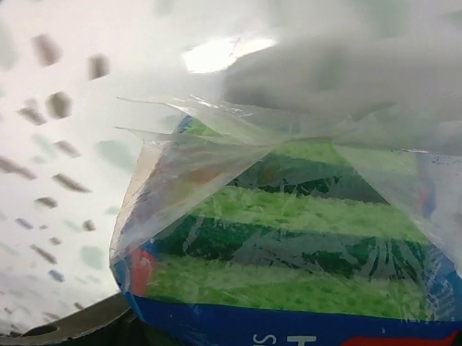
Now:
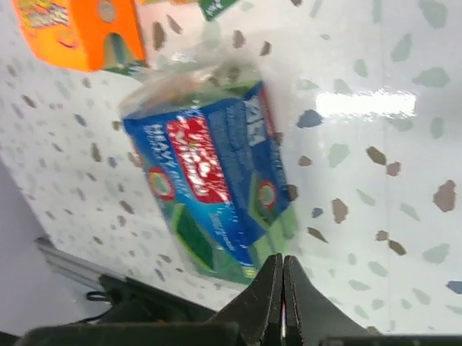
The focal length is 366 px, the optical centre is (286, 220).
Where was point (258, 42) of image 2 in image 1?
[81, 55]
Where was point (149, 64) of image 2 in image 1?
out of view
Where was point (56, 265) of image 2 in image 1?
out of view
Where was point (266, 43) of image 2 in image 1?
[95, 58]
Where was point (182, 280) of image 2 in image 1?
hidden
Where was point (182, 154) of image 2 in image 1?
moved
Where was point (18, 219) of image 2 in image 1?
out of view
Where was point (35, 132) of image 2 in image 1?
out of view
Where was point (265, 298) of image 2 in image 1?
on the gripper
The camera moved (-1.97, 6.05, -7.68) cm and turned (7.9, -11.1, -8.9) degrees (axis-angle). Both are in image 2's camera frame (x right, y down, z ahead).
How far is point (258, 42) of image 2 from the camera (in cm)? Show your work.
Match in image 1: (81, 55)
Lens distortion: small
Without the rotation = (81, 55) rotated by (-7.9, 11.1, 8.9) degrees = (194, 102)
Parallax in x = 194 - 258 = -64 px
Pixels from centre = 194 - 286 = -92 px
Depth = (focal length · move right - pixels from centre · move ahead) / parallax = (366 · (-1.97) - (-92) · (-7.68)) / (-64) = (-721.02 - 706.56) / (-64) = -1427.58 / (-64) = 22.3 cm
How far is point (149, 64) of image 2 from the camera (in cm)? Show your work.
Match in image 1: out of view, so can't triangulate
Depth by eye ≈ 27.5 cm
